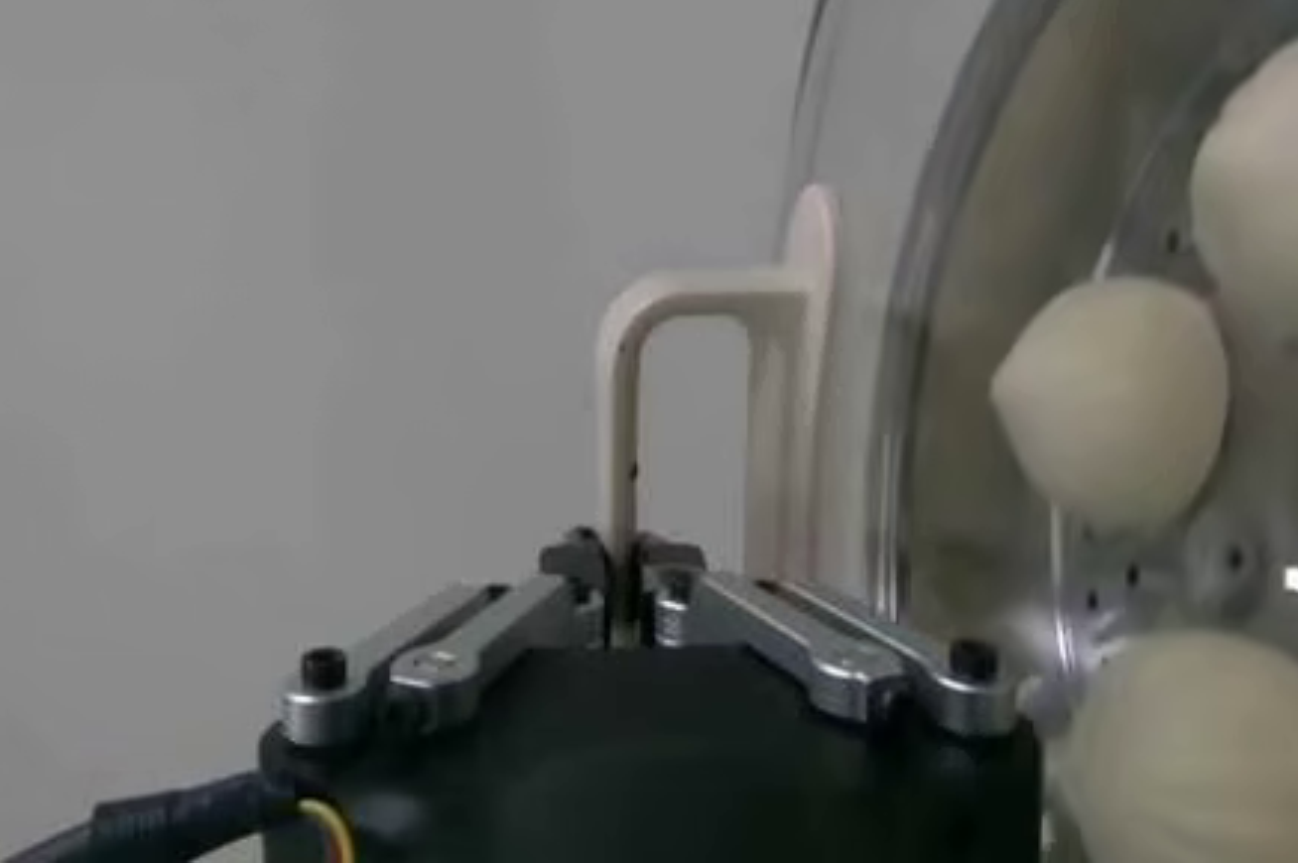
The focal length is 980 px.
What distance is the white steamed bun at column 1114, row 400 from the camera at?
around 0.280 metres
